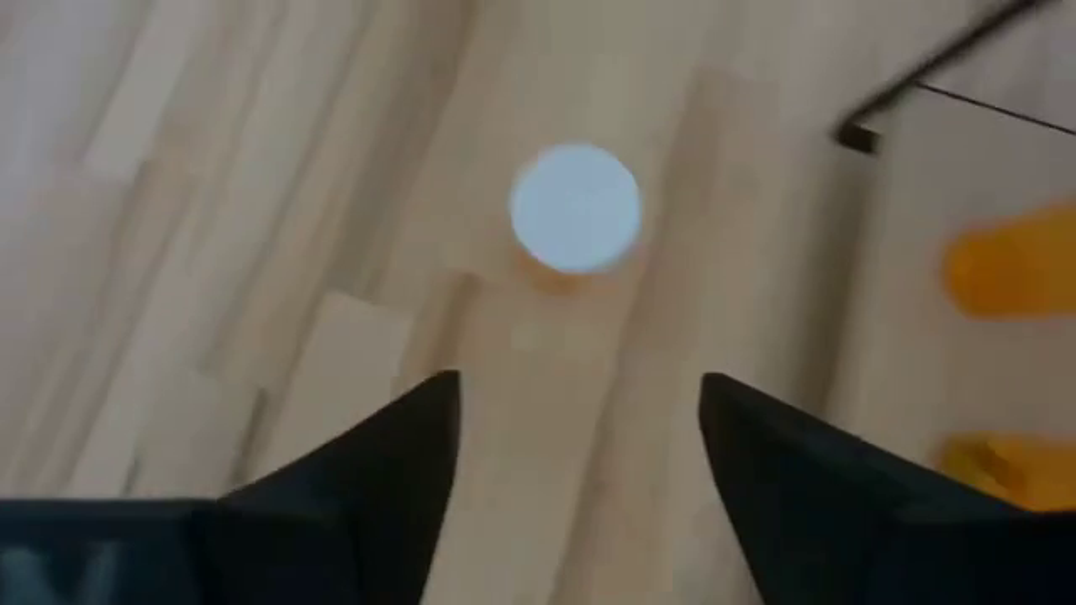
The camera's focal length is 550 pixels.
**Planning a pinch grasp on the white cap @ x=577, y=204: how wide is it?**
4.4 cm.

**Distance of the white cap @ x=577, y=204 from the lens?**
18.7 cm.

